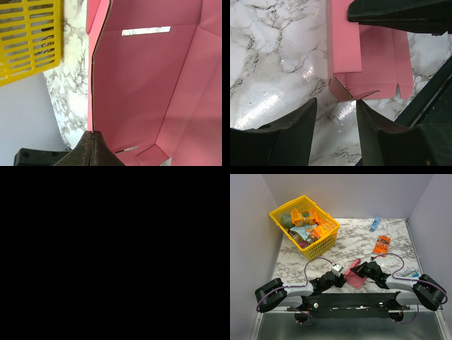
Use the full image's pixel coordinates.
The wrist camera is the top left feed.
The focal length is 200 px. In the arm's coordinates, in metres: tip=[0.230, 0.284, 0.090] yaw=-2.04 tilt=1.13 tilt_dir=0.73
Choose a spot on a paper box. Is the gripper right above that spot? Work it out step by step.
Paper box: at (142, 92)
Going straight down, the gripper lands at: (174, 110)
Error right in the picture: about -0.004 m
Error up in the picture: about 0.024 m
Picture right, in the arm's axes = (cos(yaw), sin(yaw)) = (cos(-2.04), sin(-2.04)) = (-0.452, -0.892)
Picture up, in the arm's axes = (-sin(yaw), cos(yaw)) = (0.892, -0.452)
Move = error right * picture right + error up * picture up = -0.004 * (-0.452, -0.892) + 0.024 * (0.892, -0.452) = (0.023, -0.007) m
Target = tip + move = (0.230, 0.284) + (0.023, -0.007) = (0.253, 0.277) m
Length of the move = sqrt(0.023^2 + (-0.007)^2) = 0.024 m
Lined up (within 0.02 m)? 0.024 >= 0.02, so no
